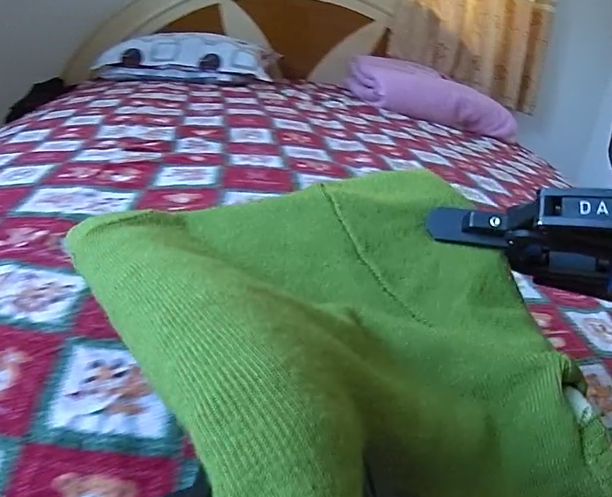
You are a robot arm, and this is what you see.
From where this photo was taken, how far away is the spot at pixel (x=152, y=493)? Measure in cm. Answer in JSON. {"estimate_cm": 18.5}
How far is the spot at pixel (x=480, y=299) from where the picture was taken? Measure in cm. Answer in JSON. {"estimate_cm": 19.7}
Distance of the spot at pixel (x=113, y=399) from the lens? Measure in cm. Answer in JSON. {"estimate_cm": 23.5}
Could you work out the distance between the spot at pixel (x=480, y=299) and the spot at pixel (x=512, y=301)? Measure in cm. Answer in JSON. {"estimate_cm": 2.0}
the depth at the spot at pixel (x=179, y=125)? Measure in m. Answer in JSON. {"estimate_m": 0.862}
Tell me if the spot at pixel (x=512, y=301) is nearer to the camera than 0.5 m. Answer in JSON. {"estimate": true}
